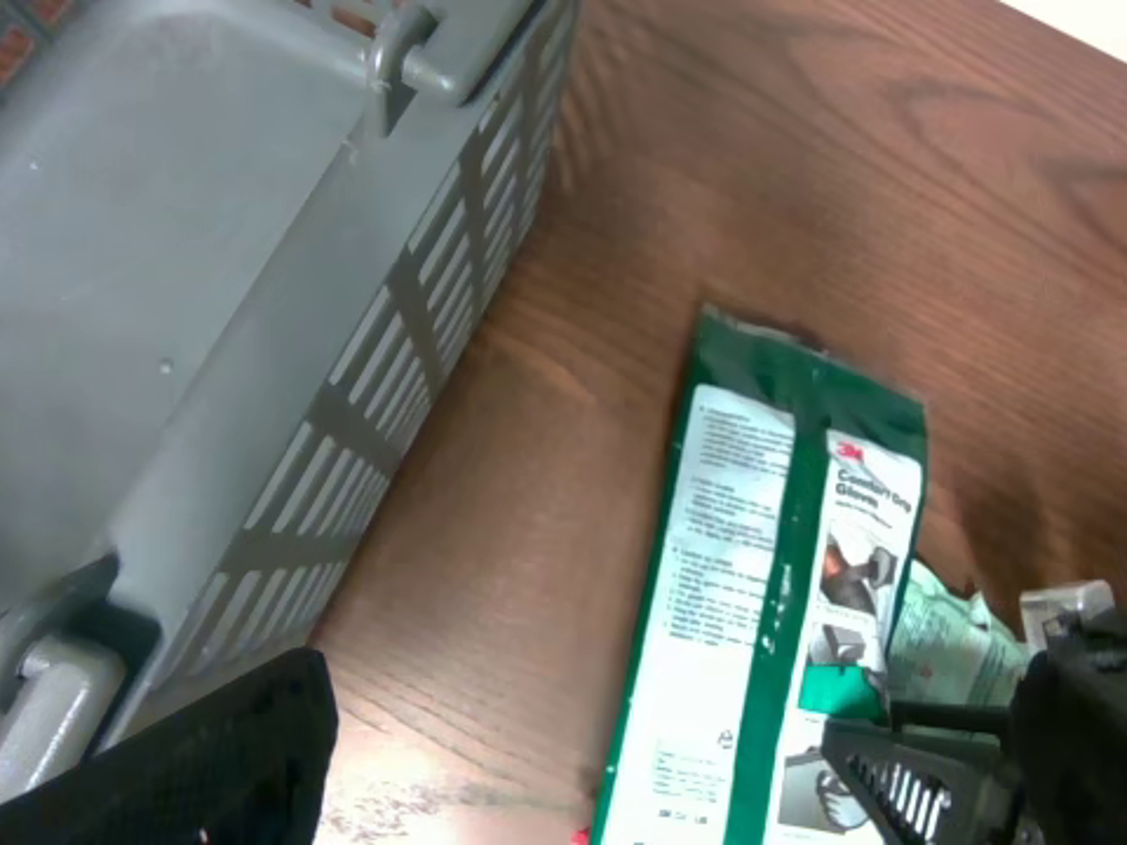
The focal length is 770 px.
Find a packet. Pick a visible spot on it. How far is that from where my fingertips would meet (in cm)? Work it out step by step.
Where the fingertips would meet: pixel (659, 693), depth ≈ 9.5 cm
Packet: pixel (799, 442), depth ≈ 37.5 cm
Forward = object depth − fingertip depth = 37.5 − 9.5 = 28.0 cm
Right of the fingertips ≈ 6.6 cm
Down from the fingertips ≈ -2.5 cm
Total distance = √(forward² + right² + down²) = √(28.0² + 6.6² + (-2.5)²) = 28.9 cm
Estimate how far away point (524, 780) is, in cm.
35.4
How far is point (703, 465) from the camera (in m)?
0.37
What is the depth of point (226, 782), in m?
0.08
